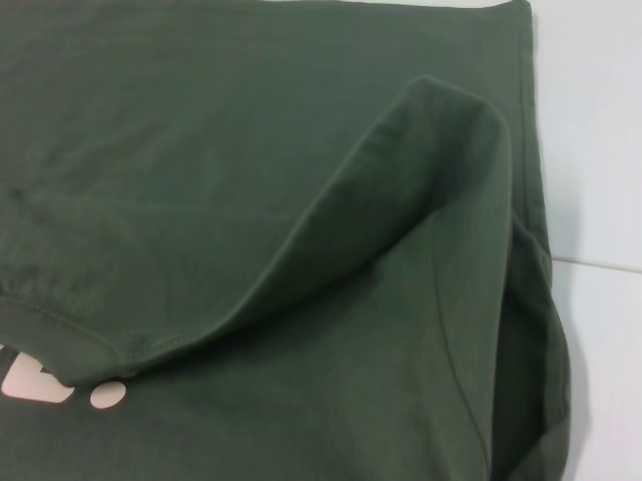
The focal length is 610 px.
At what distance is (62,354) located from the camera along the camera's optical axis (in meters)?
0.260

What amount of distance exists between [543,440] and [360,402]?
6.6cm

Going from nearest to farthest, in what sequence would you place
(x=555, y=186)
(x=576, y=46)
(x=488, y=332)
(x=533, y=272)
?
(x=488, y=332), (x=533, y=272), (x=555, y=186), (x=576, y=46)

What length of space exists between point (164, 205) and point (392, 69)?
0.614ft

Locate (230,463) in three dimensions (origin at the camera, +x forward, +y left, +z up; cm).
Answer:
(22.0, 3.5, -8.0)

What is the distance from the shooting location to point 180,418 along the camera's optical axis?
0.770 ft

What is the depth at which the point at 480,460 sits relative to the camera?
0.683 ft

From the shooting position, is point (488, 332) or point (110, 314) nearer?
point (488, 332)

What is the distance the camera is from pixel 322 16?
47.9 cm

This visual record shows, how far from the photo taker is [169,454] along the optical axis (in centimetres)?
22.4

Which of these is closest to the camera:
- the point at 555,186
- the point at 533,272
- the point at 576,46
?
the point at 533,272

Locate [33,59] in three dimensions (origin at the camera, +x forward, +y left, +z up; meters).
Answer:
(0.452, 0.216, 0.135)

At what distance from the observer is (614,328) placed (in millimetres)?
255

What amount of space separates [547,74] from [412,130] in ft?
0.635

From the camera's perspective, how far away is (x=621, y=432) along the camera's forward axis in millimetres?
222

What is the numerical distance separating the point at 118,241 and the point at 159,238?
0.021 m

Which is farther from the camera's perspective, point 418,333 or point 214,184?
point 214,184

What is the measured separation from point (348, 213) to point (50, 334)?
0.141 meters

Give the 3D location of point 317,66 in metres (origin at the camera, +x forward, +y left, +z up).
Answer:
(0.424, 0.007, 0.122)

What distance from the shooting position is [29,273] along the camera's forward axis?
295 mm

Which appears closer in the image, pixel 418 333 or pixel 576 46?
pixel 418 333

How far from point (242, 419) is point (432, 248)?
0.341ft

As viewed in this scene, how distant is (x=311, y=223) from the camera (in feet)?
0.780
